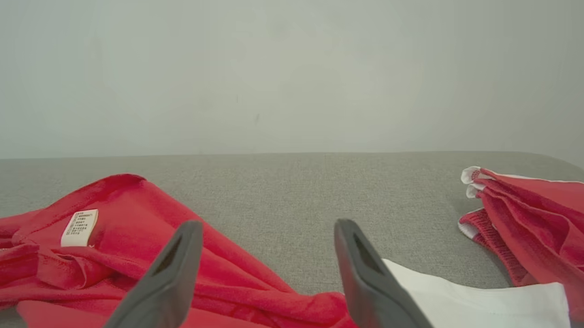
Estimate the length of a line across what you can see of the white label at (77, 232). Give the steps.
Physical span ~ 2.9 cm
Endpoints: (72, 245), (86, 210)
Span in pixels = sqrt((86 - 72)**2 + (245 - 210)**2) = 38 px
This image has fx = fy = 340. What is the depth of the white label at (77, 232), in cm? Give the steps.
Distance = focal length * physical span / span in pixels = 340 * 2.9 / 38 = 25.9 cm
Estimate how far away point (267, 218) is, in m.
0.313
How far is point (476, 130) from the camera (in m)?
0.544
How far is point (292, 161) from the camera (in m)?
0.424
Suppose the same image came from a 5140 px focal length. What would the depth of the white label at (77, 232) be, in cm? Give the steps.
Distance = focal length * physical span / span in pixels = 5140 * 2.9 / 38 = 392.3 cm
